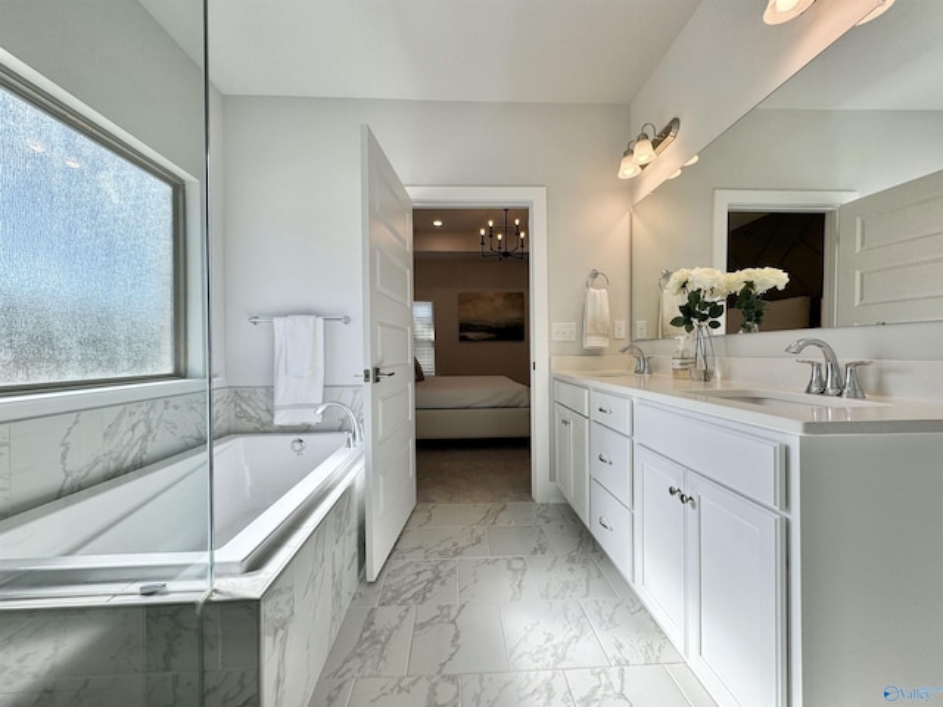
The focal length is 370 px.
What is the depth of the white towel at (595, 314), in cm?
235.9
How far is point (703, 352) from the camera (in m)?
1.686
